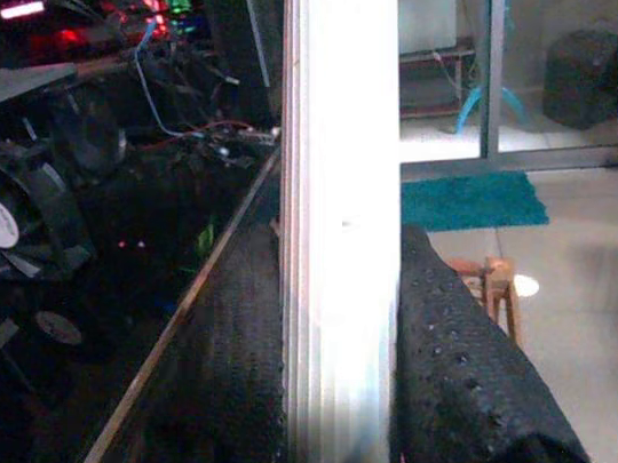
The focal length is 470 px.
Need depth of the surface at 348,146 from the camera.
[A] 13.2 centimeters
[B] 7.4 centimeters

B

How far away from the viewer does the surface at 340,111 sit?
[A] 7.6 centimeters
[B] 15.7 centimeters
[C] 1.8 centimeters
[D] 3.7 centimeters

A

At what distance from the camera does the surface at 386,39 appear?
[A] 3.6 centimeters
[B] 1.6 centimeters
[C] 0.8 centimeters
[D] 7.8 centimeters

D

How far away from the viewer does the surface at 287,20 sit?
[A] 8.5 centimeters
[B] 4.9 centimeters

A

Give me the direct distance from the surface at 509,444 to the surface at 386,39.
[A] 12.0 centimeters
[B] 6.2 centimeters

B

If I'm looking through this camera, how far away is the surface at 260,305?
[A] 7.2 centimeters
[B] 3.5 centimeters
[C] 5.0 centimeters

A

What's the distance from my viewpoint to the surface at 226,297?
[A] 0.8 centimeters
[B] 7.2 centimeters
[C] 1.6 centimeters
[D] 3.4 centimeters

B

